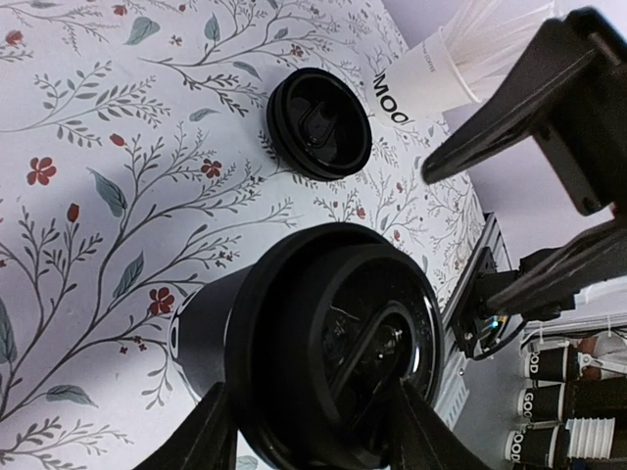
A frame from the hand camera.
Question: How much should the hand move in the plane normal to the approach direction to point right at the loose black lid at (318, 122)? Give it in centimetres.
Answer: It's 0.5 cm right and 5.4 cm up in the gripper's frame.

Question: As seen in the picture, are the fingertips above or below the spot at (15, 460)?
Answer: The fingertips appear above the spot at (15, 460) in the picture.

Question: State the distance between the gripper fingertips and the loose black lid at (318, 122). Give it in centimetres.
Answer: 21.1 cm from the fingertips.

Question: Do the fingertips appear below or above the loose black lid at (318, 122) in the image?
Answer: The fingertips appear below the loose black lid at (318, 122) in the image.

